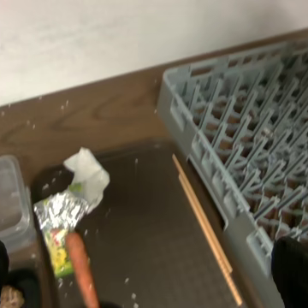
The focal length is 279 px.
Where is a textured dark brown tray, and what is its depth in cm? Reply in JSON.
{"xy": [146, 215], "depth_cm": 50.3}
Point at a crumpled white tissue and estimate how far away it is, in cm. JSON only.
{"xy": [88, 172], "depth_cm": 53.2}
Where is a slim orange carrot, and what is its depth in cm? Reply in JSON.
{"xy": [82, 269], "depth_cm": 42.7}
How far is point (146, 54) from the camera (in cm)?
69.3
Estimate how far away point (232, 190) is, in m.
0.437
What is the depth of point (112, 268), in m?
0.450
